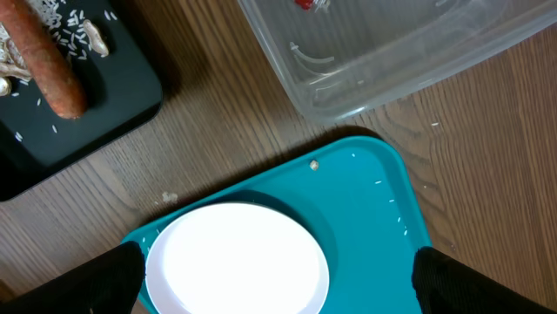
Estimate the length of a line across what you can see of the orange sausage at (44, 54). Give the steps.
Actual span ≈ 2.4 cm
Opposite edges: (27, 66), (55, 48)
Apparent span = √((55 − 27)² + (66 − 48)²) = 33 px
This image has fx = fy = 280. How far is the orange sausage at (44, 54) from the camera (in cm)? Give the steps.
Depth = focal length × actual span / apparent span = 280 × 2.4 / 33 = 20.4 cm
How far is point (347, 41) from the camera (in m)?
0.237
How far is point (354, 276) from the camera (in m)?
0.315
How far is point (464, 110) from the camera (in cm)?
26.2
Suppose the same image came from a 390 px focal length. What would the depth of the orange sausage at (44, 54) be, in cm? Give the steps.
Depth = focal length × actual span / apparent span = 390 × 2.4 / 33 = 28.4 cm
